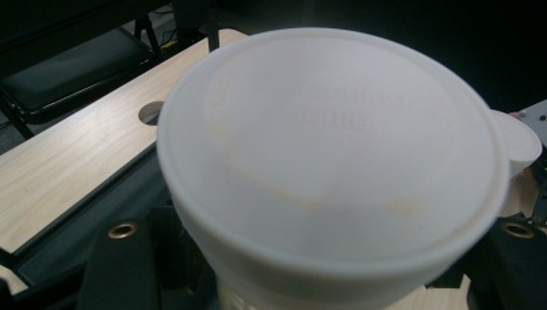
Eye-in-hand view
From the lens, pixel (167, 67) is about 468 mm away.
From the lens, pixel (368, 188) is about 63 mm away.
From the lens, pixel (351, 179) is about 65 mm away.
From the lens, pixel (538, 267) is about 65 mm away.
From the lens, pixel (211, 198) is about 61 mm away.
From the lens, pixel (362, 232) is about 57 mm away.
